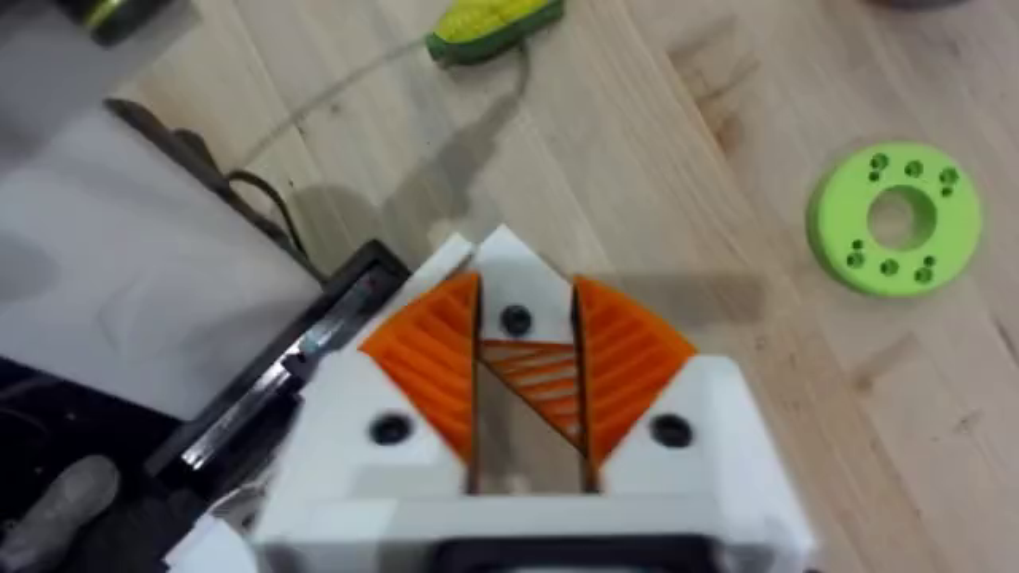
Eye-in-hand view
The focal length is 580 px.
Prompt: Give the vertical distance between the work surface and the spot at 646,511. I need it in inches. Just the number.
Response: 11.3

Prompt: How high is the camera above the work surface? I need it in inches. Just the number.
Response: 14.4

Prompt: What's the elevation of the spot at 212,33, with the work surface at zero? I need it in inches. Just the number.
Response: 0.0

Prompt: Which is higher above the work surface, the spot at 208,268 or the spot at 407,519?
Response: spot at 407,519

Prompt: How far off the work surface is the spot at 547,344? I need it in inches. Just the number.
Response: 6.4

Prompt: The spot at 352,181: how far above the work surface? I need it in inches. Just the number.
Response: 0.0

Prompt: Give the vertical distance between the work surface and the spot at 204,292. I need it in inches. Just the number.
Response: 8.6

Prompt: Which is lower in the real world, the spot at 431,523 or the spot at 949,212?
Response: spot at 949,212

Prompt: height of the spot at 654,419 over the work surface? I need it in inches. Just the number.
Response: 10.5

